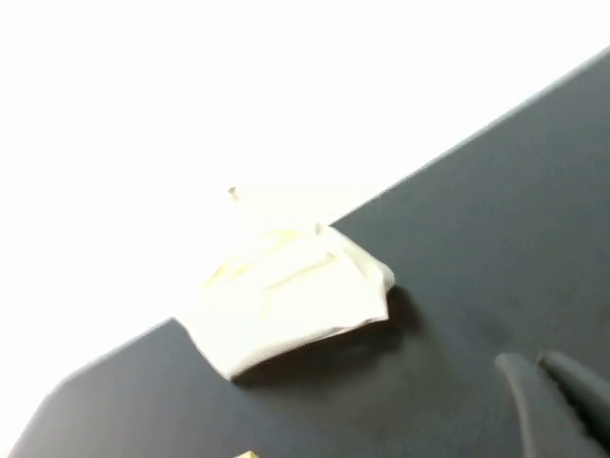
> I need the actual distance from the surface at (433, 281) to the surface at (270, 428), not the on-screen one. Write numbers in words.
one hundred eighty millimetres
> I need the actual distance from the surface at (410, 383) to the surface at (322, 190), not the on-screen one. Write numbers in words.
three hundred fourteen millimetres
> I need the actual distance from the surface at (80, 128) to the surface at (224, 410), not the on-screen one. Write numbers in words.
three hundred sixty-six millimetres
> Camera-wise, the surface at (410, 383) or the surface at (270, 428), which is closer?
the surface at (410, 383)
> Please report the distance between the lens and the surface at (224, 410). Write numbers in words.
five hundred thirty-seven millimetres
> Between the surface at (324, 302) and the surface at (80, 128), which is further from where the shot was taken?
the surface at (80, 128)
